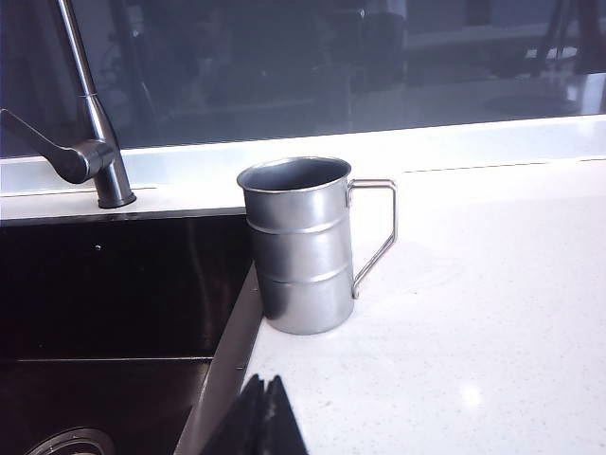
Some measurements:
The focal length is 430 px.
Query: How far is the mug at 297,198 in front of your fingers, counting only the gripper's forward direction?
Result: That'd be 6 inches.
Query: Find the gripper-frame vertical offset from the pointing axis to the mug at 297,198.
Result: Shift 1 inch down.
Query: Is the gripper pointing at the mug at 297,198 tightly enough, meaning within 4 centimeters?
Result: Yes
